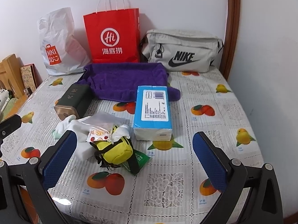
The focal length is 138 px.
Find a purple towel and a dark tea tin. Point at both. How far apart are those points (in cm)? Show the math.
Purple towel: at (125, 81), depth ≈ 54.2 cm
Dark tea tin: at (73, 103), depth ≈ 36.3 cm
Gap across the image ≈ 15.7 cm
Depth gap = 54.2 − 36.3 = 17.9 cm
Straight-line distance = √(gap across the image² + depth gap²) = √(15.7² + 17.9²) = 23.8 cm
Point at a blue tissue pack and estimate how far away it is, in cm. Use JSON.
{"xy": [153, 111], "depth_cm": 32.9}
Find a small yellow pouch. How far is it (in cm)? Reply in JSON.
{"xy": [117, 151], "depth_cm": 25.5}
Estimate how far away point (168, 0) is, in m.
0.535
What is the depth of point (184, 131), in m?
0.343
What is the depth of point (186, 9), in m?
0.549
